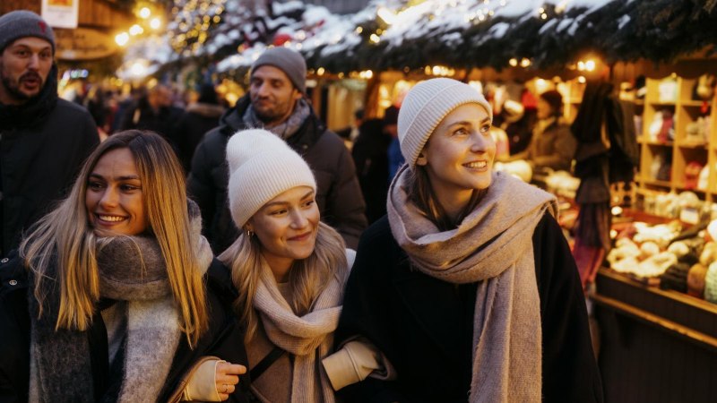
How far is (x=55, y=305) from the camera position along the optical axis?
9.07 feet

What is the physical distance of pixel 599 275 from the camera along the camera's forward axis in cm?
728

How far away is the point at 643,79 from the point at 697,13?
391cm

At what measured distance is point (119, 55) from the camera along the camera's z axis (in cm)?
879

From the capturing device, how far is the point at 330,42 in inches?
456

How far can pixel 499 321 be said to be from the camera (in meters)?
2.87

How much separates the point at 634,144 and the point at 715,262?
63.2 inches

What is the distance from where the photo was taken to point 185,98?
2139cm

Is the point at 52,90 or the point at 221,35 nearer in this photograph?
the point at 52,90

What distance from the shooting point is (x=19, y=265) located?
2865 mm

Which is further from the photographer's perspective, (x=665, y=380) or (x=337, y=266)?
(x=665, y=380)

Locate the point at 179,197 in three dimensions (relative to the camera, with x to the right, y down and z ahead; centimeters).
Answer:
(-61, -1, 311)

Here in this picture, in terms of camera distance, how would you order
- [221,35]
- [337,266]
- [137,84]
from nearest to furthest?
[337,266] < [221,35] < [137,84]

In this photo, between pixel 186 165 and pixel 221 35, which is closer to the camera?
pixel 186 165

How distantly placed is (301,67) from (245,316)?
2243 millimetres

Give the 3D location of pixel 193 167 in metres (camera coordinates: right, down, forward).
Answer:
(-0.91, -0.19, 5.05)

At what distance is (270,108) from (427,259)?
2221 millimetres

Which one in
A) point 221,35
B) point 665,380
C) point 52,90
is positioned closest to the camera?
point 52,90

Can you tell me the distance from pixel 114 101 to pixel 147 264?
77.6ft

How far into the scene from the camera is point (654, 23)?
4.91m

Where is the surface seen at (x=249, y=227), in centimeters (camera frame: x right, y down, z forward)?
(-41, 10, 347)

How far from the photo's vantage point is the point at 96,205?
2988mm

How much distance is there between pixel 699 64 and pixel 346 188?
2.70 metres
